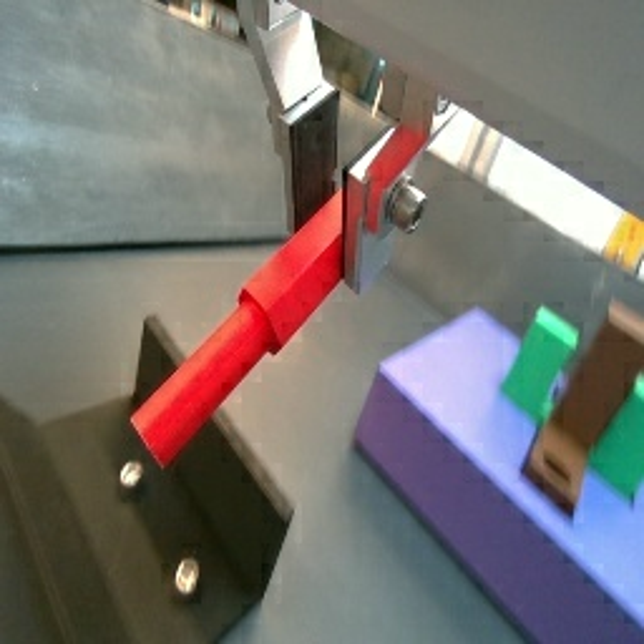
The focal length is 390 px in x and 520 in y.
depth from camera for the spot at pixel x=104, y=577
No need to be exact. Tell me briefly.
I'd estimate 16 cm.

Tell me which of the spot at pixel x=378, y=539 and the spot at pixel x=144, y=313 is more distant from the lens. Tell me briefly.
The spot at pixel x=144, y=313, I'd say.

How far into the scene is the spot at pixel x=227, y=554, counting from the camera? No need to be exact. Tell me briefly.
Somewhere near 19 cm.

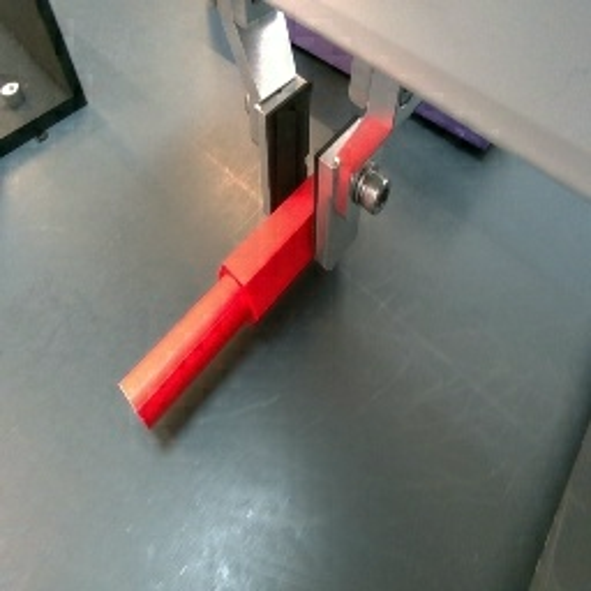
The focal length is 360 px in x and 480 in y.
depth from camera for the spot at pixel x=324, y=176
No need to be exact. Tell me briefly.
I'd estimate 12 cm.

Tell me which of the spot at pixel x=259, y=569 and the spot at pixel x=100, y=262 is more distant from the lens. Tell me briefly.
The spot at pixel x=100, y=262, I'd say.

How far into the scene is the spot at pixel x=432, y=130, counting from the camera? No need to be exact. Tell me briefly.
Somewhere near 20 cm.

